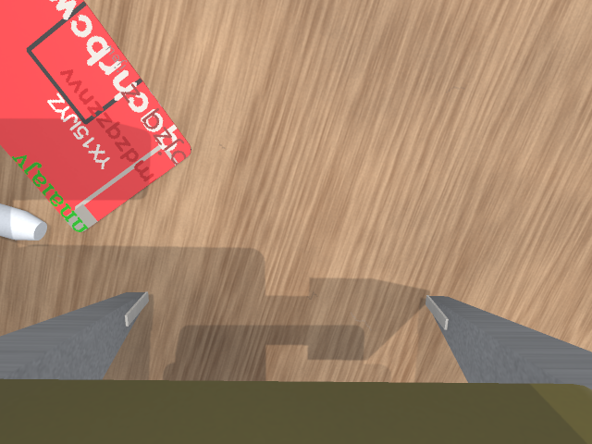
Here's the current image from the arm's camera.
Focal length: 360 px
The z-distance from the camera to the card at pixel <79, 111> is 4.8 inches.
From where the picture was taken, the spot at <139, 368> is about 5.8 inches away.
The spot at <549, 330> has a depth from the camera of 5.7 inches.
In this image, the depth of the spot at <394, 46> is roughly 4.7 inches.
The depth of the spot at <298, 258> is 5.4 inches.
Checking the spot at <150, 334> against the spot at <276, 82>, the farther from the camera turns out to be the spot at <150, 334>.
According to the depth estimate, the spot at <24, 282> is 5.4 inches from the camera.
